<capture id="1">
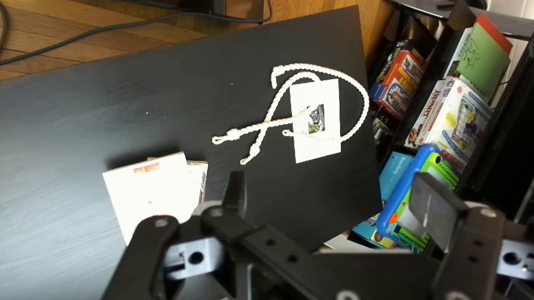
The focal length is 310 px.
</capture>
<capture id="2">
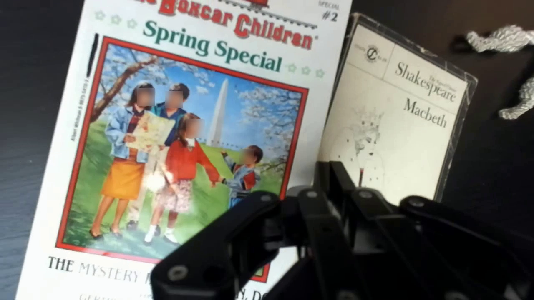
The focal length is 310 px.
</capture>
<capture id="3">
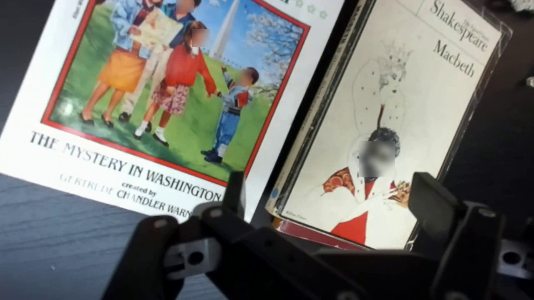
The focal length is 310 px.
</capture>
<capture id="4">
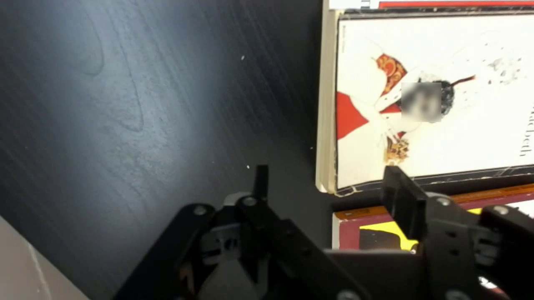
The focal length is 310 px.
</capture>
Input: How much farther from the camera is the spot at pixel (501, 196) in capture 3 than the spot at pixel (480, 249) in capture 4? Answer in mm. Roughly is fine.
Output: 170 millimeters
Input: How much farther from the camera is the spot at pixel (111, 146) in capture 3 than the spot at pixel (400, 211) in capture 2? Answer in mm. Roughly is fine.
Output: 40 millimeters
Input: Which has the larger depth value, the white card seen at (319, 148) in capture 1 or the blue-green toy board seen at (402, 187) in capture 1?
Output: the blue-green toy board
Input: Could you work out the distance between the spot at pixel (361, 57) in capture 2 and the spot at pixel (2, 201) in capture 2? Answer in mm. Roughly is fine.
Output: 210 millimeters
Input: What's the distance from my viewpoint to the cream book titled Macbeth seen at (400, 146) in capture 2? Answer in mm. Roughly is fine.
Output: 203 millimeters
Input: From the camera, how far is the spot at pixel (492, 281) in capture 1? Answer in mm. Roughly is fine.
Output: 75 millimeters
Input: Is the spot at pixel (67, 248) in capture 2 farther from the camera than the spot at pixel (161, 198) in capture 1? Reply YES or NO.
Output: NO
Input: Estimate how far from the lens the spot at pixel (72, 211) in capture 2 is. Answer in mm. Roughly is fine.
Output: 156 millimeters
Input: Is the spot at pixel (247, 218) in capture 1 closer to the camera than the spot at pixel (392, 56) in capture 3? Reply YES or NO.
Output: NO
